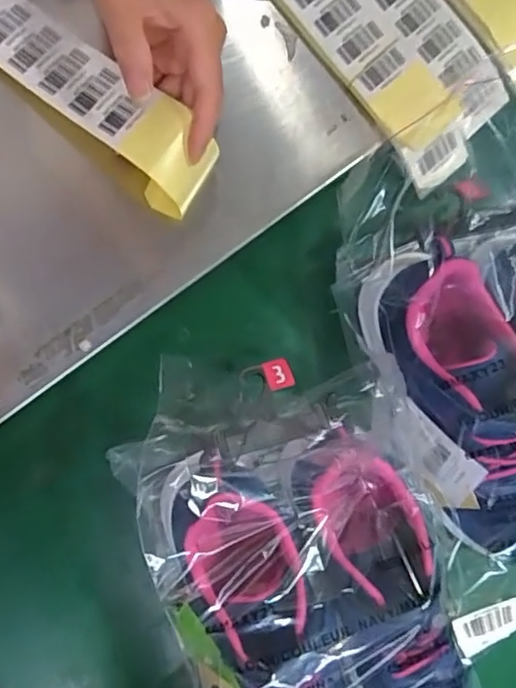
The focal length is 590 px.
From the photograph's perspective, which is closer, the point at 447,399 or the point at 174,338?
the point at 447,399

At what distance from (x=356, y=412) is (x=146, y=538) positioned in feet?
0.572

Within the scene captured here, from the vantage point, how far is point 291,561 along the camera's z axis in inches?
14.84

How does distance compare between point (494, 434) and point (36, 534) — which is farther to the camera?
point (36, 534)

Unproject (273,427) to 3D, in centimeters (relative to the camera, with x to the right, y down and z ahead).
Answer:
(1.1, 6.1, 42.3)

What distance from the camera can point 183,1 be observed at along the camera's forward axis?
36.0 cm

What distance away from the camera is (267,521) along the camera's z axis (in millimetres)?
382

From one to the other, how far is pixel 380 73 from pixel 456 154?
87 mm

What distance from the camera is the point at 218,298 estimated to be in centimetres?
44.9

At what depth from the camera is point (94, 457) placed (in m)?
0.437

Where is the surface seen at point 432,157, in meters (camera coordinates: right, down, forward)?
(0.135, -0.144, 0.462)

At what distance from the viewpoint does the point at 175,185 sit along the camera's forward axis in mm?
390

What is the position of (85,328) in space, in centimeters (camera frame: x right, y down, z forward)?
(-12.1, -1.1, 40.9)

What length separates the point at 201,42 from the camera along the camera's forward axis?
1.186 ft

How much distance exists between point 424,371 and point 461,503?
10.2 cm

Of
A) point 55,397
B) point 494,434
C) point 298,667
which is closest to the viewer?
point 298,667

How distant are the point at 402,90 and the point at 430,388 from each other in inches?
8.77

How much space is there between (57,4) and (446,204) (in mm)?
322

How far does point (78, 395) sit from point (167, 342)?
77mm

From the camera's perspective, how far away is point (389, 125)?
17.37 inches

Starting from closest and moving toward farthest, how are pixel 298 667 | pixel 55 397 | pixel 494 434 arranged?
pixel 298 667 → pixel 494 434 → pixel 55 397

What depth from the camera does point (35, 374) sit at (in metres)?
0.401

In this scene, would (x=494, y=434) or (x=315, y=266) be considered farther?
(x=315, y=266)
